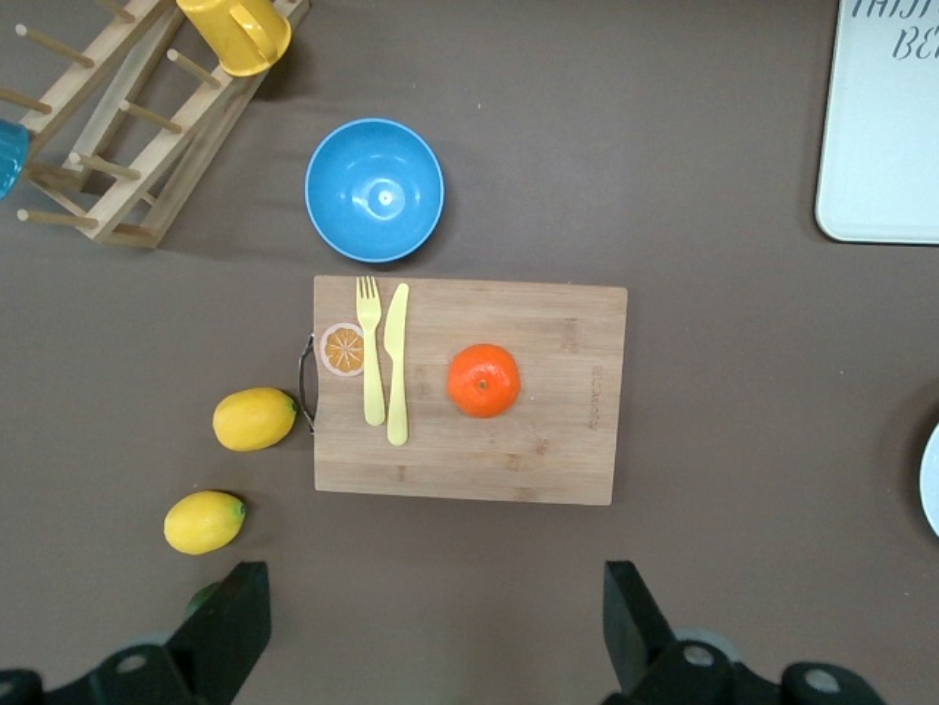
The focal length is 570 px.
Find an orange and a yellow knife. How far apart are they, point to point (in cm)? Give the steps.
Orange: pixel (484, 382), depth ≈ 55.0 cm
Yellow knife: pixel (399, 301), depth ≈ 59.7 cm
Gap across the image ≈ 12.1 cm
Depth gap = 59.7 − 55.0 = 4.7 cm
Distance = √(gap across the image² + depth gap²) = √(12.1² + 4.7²) = 13.0 cm
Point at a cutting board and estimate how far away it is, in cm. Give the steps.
Position in the image: (549, 448)
Opposite edges: (319, 382), (619, 397)
Size in pixels = √((619 − 319)² + (397 − 382)²) = 300 px
True size ≈ 32.3 cm
Depth = focal length × true size / size in pixels = 570 × 32.3 / 300 = 61.4 cm
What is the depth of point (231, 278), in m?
0.615
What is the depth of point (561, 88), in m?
0.577
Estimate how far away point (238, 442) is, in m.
0.587
